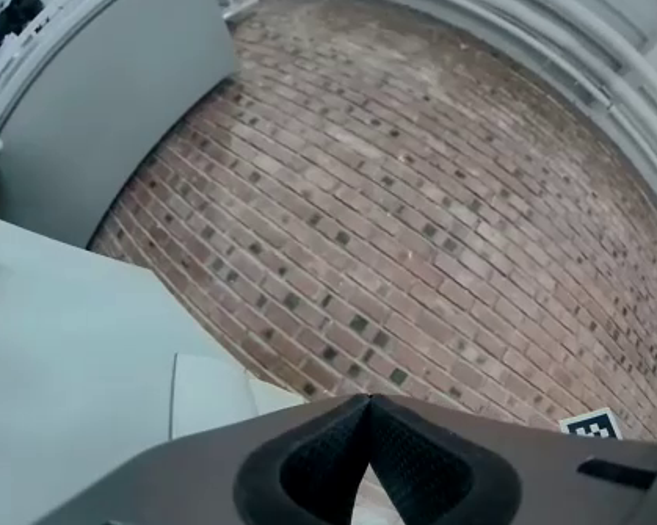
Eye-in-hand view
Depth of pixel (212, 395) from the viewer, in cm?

33.5 cm or so.

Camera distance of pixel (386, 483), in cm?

7.9 cm from the camera.

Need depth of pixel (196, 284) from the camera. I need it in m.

Roughly 0.739 m from the viewpoint.

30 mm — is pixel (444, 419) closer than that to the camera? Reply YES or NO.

NO.

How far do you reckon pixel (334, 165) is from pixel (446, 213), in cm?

About 40.1 cm, straight-line.

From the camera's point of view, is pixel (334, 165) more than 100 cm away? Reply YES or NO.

NO.

